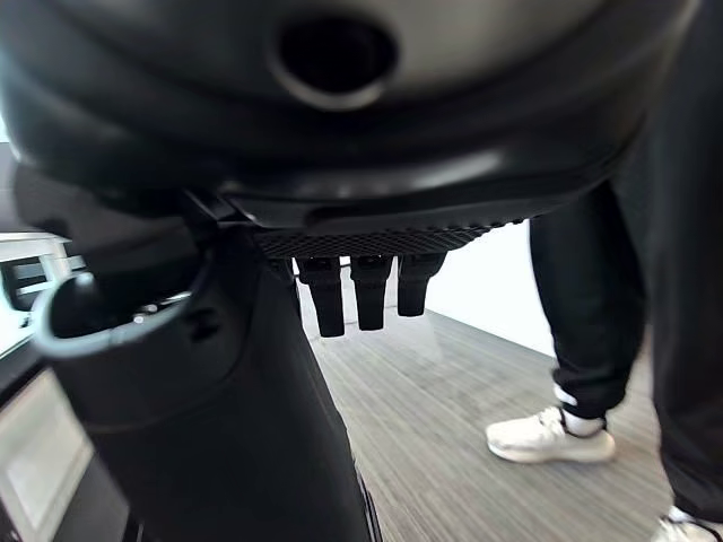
Measured in 3D, the distance from the spot at 285,26 to the spot at 278,247 is 5.2 cm.
The spot at 514,404 sits 90.8 cm from the camera.
Measured from the camera, the spot at 278,247 is 8.6 cm away.
Going straight from the spot at 429,381 to the spot at 514,404 covers 25.7 cm.
